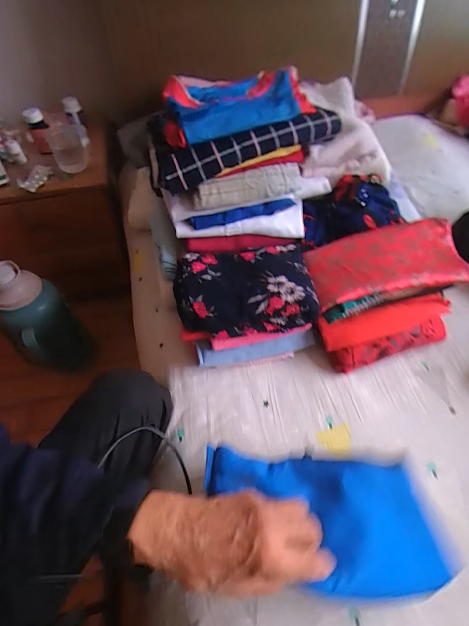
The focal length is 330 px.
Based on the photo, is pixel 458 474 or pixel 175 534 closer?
pixel 175 534

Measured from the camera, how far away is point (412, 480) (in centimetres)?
45.6

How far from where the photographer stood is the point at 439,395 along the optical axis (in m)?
0.558

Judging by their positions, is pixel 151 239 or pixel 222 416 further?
pixel 151 239

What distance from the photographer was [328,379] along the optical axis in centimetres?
56.8

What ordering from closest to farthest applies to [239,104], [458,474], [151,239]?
[458,474] < [239,104] < [151,239]

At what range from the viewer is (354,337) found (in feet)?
1.814

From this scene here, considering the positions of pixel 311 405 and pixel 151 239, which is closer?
pixel 311 405

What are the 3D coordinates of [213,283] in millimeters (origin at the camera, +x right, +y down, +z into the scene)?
(-36, -50, 569)

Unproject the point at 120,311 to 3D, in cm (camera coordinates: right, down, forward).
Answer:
(-37.9, -0.6, 109.9)

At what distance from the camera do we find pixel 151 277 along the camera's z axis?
2.362 feet

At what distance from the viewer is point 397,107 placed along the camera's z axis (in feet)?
3.577

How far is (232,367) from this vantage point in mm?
574

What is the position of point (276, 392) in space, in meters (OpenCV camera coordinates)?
(0.071, 0.133, 0.556)

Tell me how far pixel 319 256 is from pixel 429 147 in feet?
2.059

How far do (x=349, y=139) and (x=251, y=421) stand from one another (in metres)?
0.555

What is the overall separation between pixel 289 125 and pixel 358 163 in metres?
0.185

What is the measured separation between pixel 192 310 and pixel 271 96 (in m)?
0.396

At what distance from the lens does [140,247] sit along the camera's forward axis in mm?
769

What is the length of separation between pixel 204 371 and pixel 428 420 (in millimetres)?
372

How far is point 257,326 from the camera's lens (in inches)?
21.00

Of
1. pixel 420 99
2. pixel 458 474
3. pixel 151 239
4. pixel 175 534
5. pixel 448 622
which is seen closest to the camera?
pixel 175 534

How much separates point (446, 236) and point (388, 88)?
729 mm
